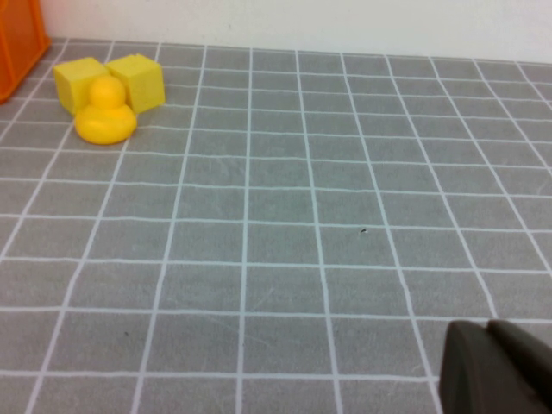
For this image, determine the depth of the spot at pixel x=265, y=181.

approx. 40.7 cm

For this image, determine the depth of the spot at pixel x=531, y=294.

approx. 34.0 cm

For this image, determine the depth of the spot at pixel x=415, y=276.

approx. 34.4 cm

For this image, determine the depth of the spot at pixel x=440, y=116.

approx. 51.5 cm

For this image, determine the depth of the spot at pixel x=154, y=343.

approx. 28.7 cm

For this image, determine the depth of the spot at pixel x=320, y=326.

approx. 30.5 cm

